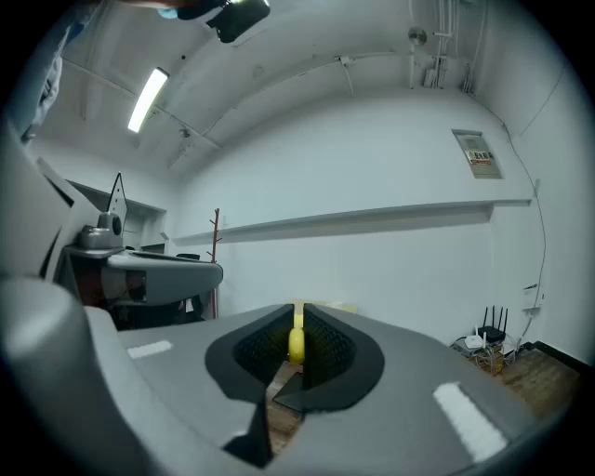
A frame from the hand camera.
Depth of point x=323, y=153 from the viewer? About 1199 millimeters from the camera.
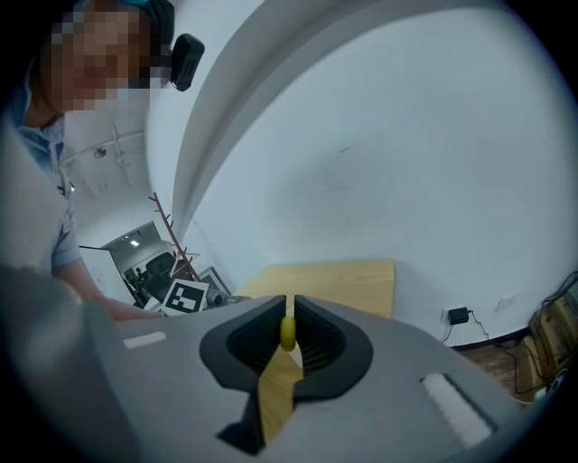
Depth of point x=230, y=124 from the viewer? About 461 millimeters from the camera.
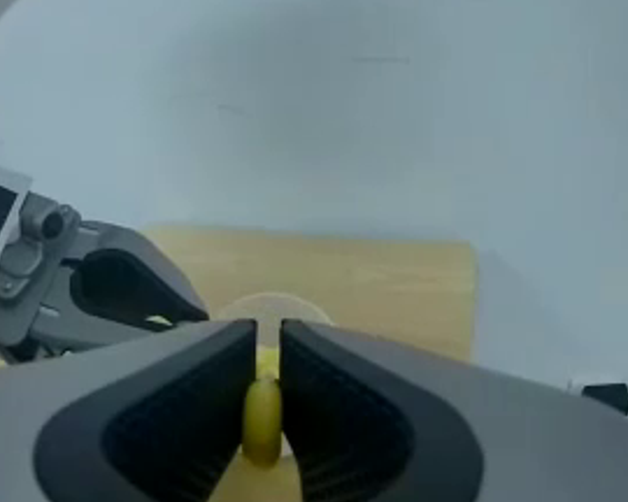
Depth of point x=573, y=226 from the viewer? About 396 millimeters from the camera.
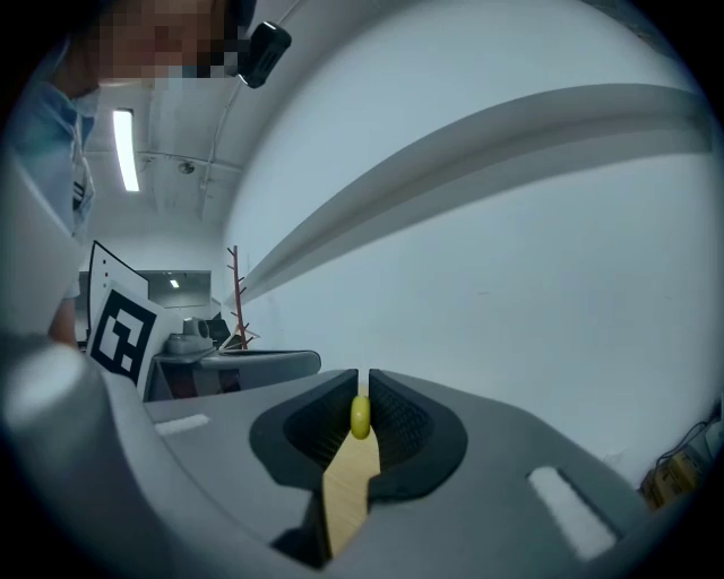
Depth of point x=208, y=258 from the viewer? About 2553 millimeters from the camera.
